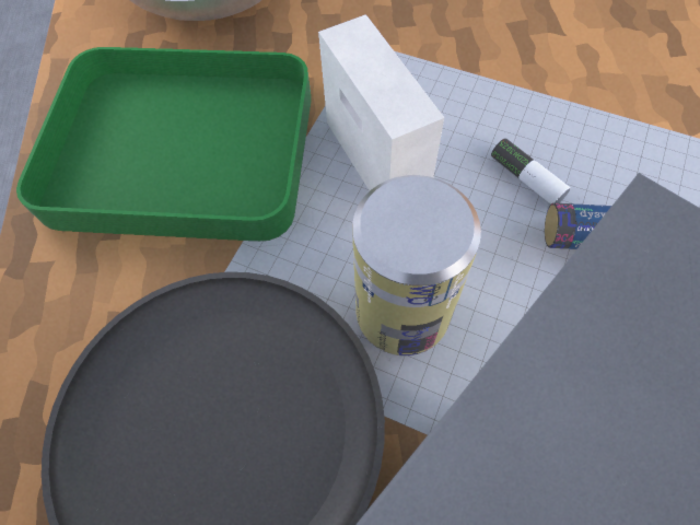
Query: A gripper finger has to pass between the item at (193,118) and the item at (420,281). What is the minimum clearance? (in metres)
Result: 0.077 meters.
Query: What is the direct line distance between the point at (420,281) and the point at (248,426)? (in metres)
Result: 0.160 meters.
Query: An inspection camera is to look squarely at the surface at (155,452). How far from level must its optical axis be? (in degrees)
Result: 90°.
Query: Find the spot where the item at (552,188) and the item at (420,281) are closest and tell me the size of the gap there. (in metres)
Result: 0.111 meters.
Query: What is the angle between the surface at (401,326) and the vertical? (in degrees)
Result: 0°.
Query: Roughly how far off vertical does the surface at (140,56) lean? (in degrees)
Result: 1°.
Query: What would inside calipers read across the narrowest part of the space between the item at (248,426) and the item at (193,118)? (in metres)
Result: 0.037 meters.
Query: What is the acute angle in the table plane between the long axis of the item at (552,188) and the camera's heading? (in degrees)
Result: 37°.
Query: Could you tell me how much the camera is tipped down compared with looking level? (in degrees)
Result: 63°.
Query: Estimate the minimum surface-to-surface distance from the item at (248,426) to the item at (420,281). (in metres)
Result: 0.007 meters.
